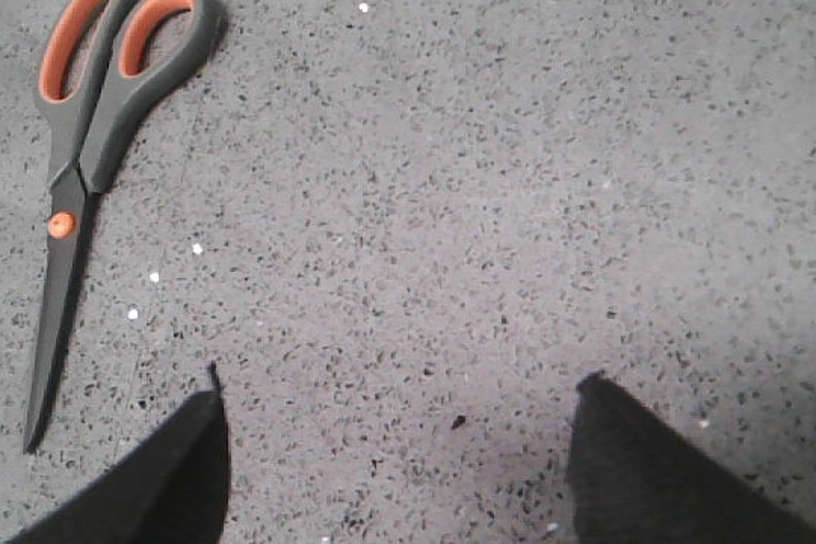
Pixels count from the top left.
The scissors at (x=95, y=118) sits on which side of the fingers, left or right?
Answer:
left
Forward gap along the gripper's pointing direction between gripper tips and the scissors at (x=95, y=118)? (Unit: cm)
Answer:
20
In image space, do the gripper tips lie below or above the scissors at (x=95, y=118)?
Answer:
below
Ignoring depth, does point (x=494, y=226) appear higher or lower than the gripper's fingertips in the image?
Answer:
higher
